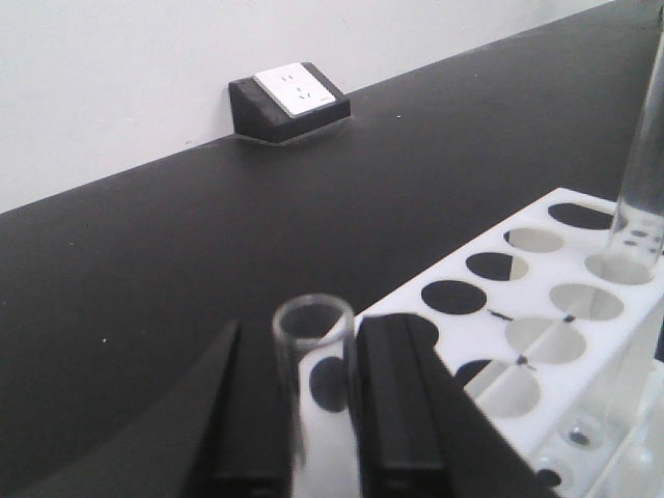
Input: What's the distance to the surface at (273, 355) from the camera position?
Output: 3.9 inches
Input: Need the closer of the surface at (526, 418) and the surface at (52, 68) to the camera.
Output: the surface at (526, 418)
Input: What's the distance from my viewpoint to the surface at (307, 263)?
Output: 15.7 inches
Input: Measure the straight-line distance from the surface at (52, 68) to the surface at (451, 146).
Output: 17.0 inches
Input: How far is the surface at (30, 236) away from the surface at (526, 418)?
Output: 18.3 inches
